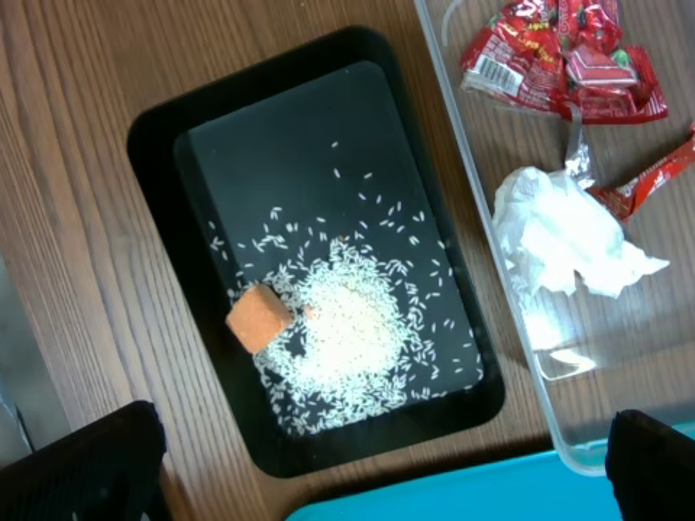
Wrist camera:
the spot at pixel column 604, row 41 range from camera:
11.0in
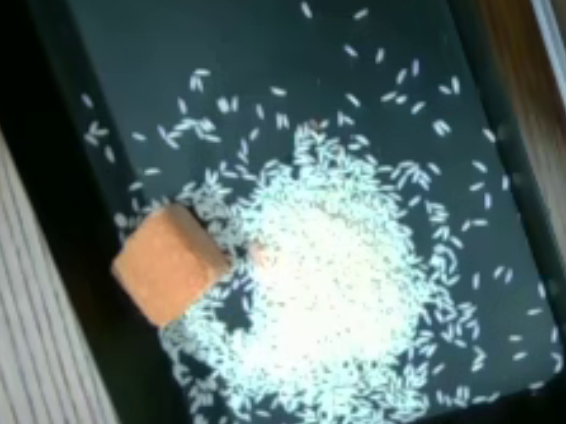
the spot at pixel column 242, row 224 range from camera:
14.0in
